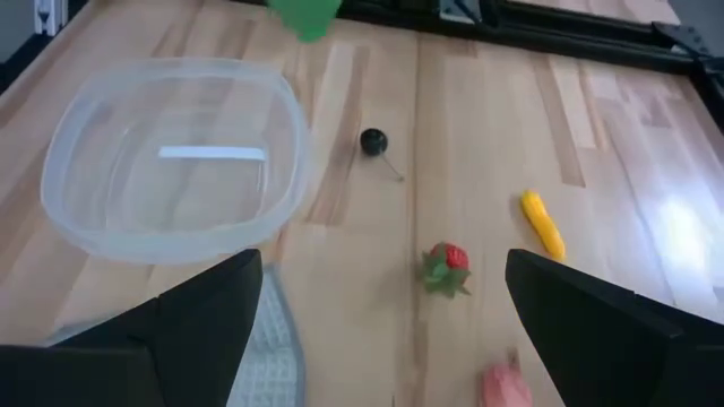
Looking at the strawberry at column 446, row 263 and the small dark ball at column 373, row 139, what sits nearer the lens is the strawberry.
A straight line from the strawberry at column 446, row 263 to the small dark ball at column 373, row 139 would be thirteen centimetres long.
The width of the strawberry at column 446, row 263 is three centimetres.
